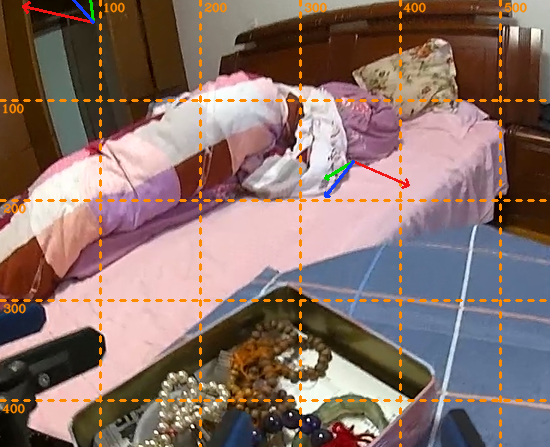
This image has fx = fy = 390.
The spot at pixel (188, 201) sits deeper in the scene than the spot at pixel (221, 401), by 0.784 metres.
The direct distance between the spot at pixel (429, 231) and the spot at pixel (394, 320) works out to 0.679 metres.
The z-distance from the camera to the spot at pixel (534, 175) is 1.339 metres.
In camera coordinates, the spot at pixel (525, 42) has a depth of 1.295 metres.
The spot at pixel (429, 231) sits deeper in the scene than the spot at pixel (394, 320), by 0.613 metres.
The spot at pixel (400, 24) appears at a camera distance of 1.702 metres.
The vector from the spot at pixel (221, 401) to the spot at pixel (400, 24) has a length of 1.976 metres.
